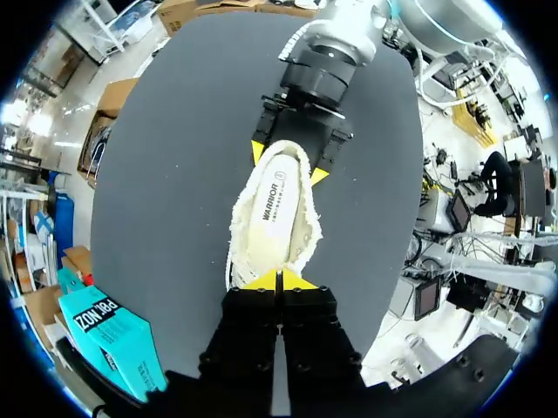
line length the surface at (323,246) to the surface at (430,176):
54.2 inches
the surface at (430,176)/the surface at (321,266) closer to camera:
the surface at (321,266)
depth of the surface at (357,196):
11.0 inches
